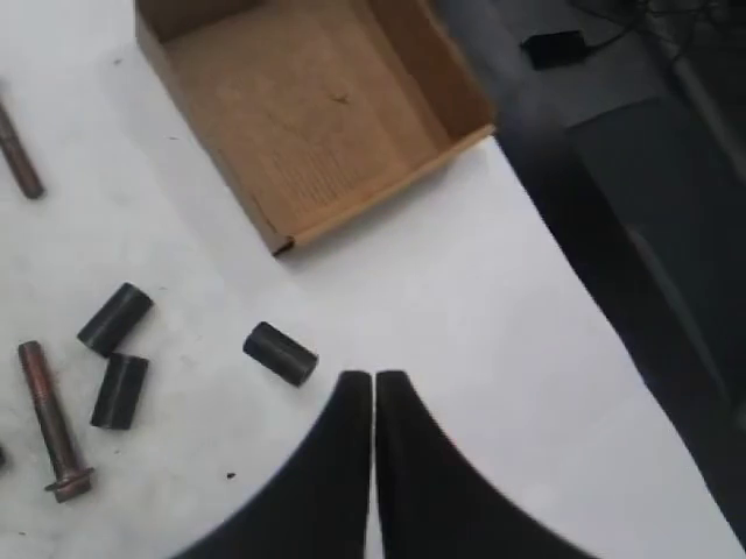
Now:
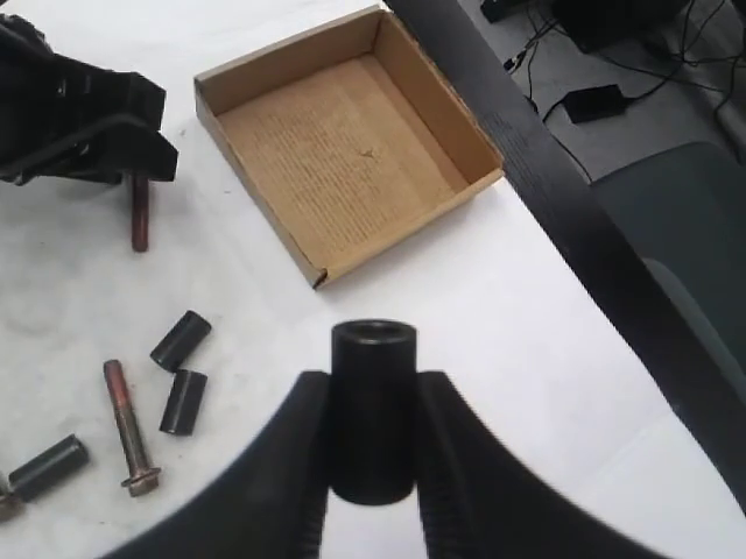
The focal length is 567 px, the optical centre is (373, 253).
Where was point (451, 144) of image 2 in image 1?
[435, 93]
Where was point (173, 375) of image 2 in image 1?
[106, 360]
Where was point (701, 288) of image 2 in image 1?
[655, 248]
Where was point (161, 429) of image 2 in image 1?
[93, 423]
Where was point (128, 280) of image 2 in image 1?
[49, 242]
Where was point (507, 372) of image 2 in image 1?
[485, 351]
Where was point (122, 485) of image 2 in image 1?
[47, 489]
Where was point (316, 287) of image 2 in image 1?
[277, 254]
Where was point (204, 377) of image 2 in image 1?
[145, 362]
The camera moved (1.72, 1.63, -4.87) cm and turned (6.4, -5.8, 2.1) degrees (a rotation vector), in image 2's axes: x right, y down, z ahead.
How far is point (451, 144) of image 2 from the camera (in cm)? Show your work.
Same point in image 1: (435, 93)
Lens distortion: small
With the camera's turn undone = (435, 93) rotated by (-6.4, 5.8, -2.1) degrees = (487, 154)
Shift in x = 487 − 451 = 36 px
Pixels from centre = 487 − 373 = 114 px
Depth = (focal length × move right − pixels from centre × move ahead) / shift = (567 × 1.72 − 114 × (-4.87)) / 36 = (975.24 − (-555.18)) / 36 = 1530.42 / 36 = 42.5 cm
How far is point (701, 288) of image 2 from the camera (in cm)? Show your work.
Same point in image 1: (655, 248)
Lens distortion: small
With the camera's turn undone = (655, 248) rotated by (-6.4, 5.8, -2.1) degrees = (733, 301)
Shift in x = 733 − 701 = 32 px
Pixels from centre = 733 − 373 = 360 px
Depth = (focal length × move right − pixels from centre × move ahead) / shift = (567 × 1.72 − 360 × (-4.87)) / 32 = (975.24 − (-1753.2)) / 32 = 2728.44 / 32 = 85.3 cm
